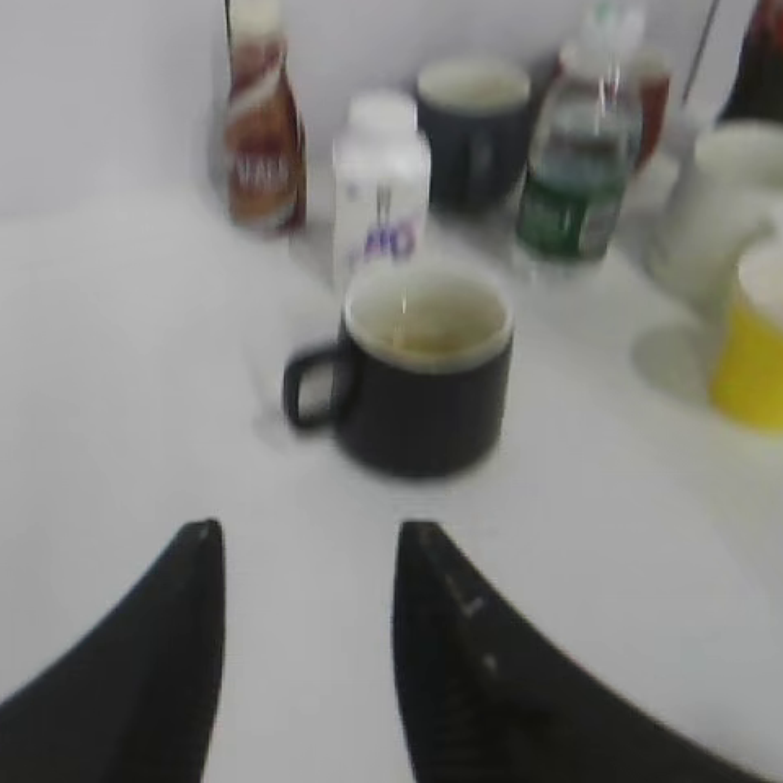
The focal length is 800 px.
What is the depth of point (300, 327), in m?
0.50
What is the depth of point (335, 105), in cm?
61.7
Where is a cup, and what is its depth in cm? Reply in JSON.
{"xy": [416, 359], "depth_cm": 35.9}
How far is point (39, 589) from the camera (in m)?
0.37
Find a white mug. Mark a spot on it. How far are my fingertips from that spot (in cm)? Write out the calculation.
Where the fingertips would meet: pixel (307, 601), depth ≈ 12.0 cm
White mug: pixel (729, 199), depth ≈ 45.9 cm
Ahead = object depth - fingertip depth = 45.9 - 12.0 = 33.9 cm
Right of the fingertips ≈ 24.7 cm
Down from the fingertips ≈ -12.9 cm
Distance = sqrt(ahead^2 + right^2 + down^2) = sqrt(33.9^2 + 24.7^2 + (-12.9)^2) = 43.9 cm
